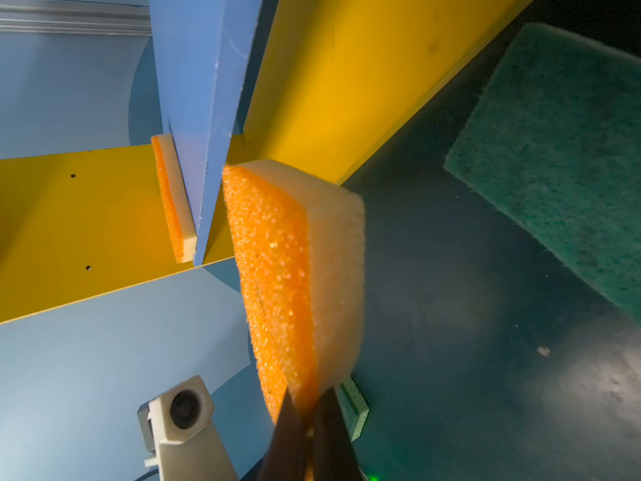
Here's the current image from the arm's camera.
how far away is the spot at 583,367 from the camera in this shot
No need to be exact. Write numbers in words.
Six inches.

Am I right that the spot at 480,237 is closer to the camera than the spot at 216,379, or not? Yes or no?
Yes.

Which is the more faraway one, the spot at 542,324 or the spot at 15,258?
The spot at 15,258.

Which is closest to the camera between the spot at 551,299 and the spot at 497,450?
The spot at 551,299.

